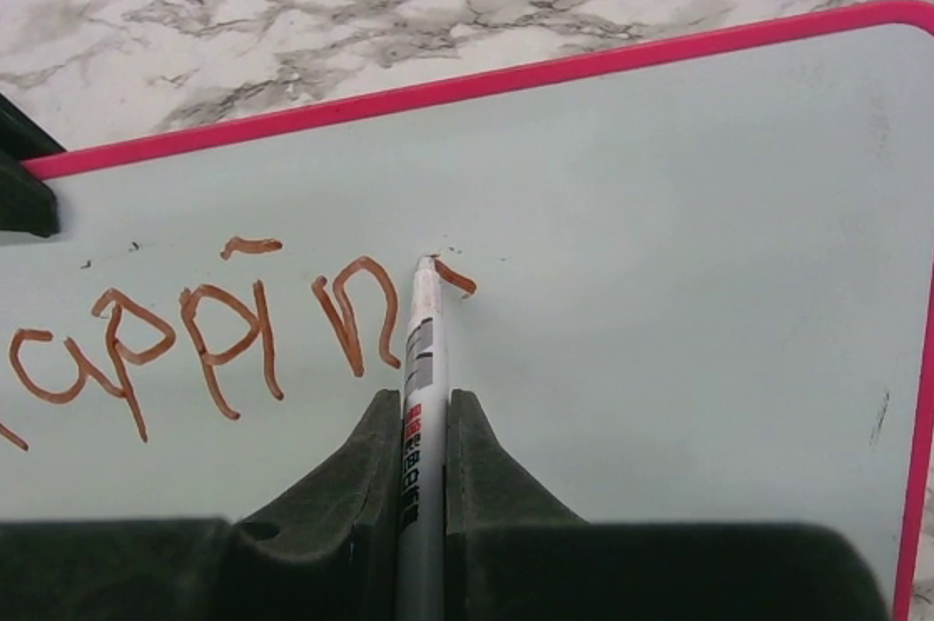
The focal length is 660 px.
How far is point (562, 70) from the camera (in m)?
0.175
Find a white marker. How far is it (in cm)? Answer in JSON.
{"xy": [426, 444], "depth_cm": 11.1}
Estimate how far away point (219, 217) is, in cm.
18.8
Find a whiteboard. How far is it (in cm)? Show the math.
Pixel: (690, 226)
Opposite edges: (61, 233), (929, 300)
Apparent size = √((929 - 61)² + (300 - 233)²) = 871 px
True size ≈ 25.9 cm
Distance = focal length × true size / apparent size = 660 × 25.9 / 871 = 19.6 cm
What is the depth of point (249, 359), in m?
0.204
